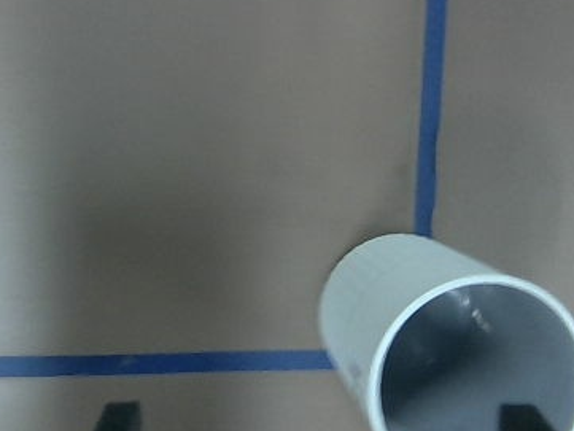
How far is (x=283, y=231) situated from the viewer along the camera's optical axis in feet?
1.13

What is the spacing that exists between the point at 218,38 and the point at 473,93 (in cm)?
12.2

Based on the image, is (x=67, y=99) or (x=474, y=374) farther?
(x=474, y=374)

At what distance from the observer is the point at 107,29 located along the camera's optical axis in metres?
0.31

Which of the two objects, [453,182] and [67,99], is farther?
[453,182]

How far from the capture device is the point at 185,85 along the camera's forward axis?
0.33m

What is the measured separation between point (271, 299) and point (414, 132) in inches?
4.06

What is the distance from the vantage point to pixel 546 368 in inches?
11.58

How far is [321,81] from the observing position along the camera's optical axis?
335 millimetres

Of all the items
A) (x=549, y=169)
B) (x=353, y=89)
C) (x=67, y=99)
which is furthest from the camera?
(x=549, y=169)

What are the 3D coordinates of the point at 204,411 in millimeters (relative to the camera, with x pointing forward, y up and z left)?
(354, -92, 39)

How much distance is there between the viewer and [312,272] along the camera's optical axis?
0.35m

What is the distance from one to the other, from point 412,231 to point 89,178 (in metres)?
0.15

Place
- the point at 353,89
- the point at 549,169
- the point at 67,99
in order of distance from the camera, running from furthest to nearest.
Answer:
the point at 549,169, the point at 353,89, the point at 67,99

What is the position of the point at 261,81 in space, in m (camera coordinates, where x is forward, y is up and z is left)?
(0.330, 0.060, 0.012)

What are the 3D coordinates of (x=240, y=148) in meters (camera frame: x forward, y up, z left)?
(0.334, 0.030, 0.021)

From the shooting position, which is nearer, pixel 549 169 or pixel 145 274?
pixel 145 274

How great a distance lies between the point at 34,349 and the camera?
334 mm

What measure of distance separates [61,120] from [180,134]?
5.2 cm

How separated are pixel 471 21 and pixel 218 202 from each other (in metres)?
0.14

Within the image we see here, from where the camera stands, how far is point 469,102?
349mm

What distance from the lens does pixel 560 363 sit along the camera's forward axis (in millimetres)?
285
